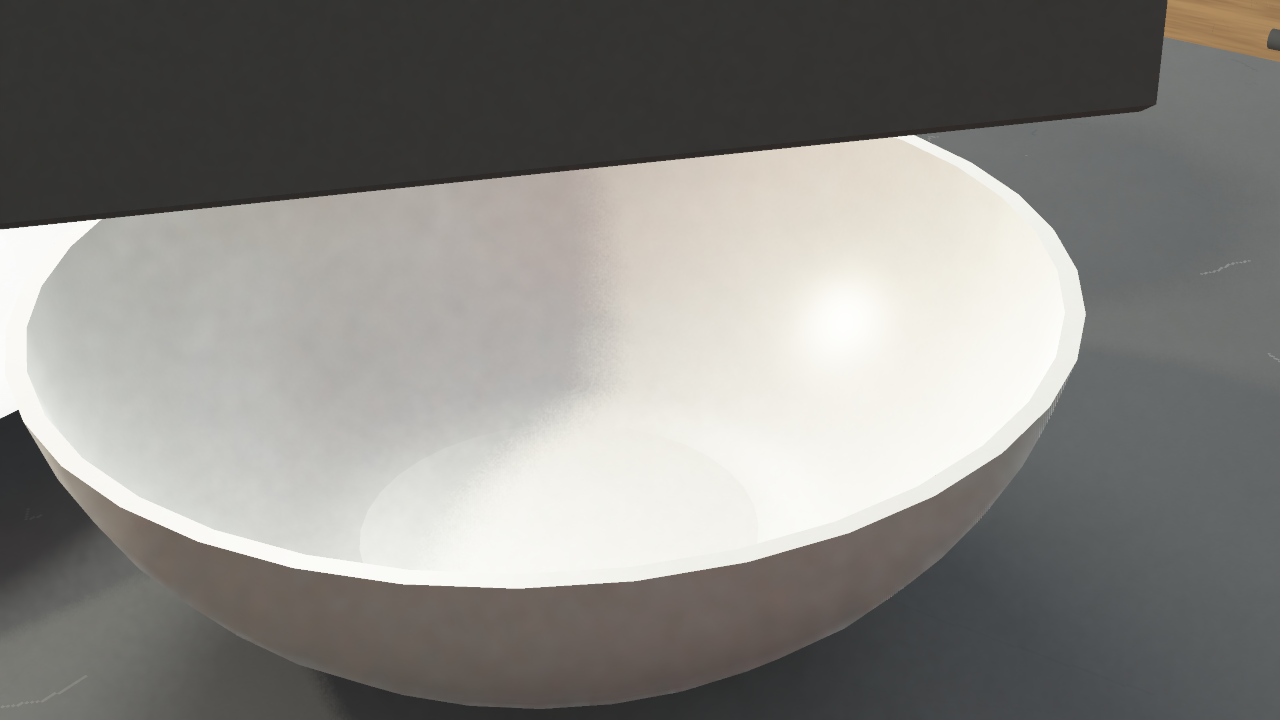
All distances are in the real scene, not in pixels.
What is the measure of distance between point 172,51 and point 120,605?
0.18 meters

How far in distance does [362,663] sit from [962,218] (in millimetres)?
136

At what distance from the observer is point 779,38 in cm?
17.9

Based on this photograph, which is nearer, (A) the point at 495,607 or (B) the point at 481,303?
(A) the point at 495,607

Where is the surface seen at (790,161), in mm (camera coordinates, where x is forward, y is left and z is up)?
(378, -27, 36)

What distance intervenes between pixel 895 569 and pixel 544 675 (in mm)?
48

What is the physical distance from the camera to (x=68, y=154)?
17.1 cm

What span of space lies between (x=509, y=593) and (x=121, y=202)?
0.299 feet

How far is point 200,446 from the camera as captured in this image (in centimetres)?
34.2

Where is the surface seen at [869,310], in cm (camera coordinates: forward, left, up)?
(36.4, -4.0, 0.9)

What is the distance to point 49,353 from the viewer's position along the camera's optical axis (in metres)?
0.32

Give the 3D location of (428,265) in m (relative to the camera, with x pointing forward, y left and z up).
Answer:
(0.385, 0.039, 0.017)

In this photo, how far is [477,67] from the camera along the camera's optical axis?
0.574 feet

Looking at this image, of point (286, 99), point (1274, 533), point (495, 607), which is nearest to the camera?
point (286, 99)

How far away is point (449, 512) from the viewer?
347 millimetres

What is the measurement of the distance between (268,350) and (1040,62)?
207 mm

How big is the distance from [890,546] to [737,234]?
0.12 m

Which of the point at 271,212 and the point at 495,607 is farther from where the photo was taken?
the point at 271,212

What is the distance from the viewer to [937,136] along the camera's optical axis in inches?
19.18

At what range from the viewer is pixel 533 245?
15.31 inches

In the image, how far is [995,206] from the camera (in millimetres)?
343

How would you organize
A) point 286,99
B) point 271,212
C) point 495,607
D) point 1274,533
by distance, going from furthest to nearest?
point 271,212 → point 1274,533 → point 495,607 → point 286,99
